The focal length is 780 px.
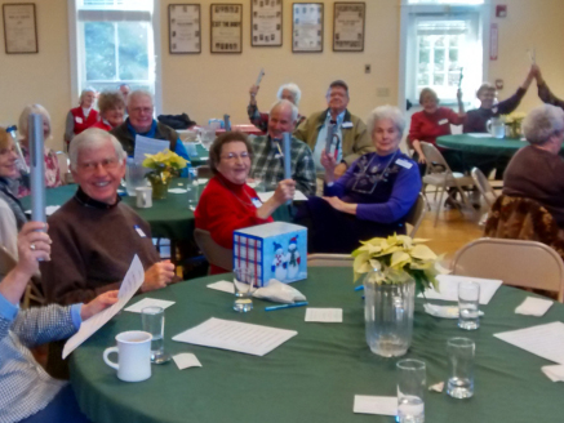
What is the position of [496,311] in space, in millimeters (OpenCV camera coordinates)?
(654, 306, 2404)

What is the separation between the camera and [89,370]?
1901mm

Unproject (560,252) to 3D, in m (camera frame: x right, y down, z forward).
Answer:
(1.46, 0.21, 4.13)

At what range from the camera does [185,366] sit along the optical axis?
1922 millimetres

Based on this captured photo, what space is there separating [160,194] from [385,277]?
8.48 ft

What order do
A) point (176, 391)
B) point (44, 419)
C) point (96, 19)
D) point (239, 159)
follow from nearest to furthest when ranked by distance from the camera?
point (176, 391)
point (44, 419)
point (239, 159)
point (96, 19)

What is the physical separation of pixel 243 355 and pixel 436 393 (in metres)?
0.52

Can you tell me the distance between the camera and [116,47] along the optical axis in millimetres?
9891

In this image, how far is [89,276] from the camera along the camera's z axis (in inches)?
108

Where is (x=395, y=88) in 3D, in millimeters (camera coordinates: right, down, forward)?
(1493, -1622, 10296)

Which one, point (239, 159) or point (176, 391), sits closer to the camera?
point (176, 391)

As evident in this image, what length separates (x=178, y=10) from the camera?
9760mm

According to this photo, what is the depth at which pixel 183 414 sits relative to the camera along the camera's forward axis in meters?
1.65

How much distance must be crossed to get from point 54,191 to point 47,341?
2.61 m

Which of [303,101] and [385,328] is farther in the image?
[303,101]

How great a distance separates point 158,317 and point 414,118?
7328 mm

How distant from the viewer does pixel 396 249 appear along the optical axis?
2.04m

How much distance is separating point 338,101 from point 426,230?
5.58 feet

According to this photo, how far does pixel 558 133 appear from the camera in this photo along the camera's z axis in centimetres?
433

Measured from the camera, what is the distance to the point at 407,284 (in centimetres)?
205

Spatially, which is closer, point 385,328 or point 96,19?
point 385,328

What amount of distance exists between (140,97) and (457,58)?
6073 mm

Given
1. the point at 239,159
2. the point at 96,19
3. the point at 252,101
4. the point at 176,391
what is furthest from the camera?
the point at 96,19
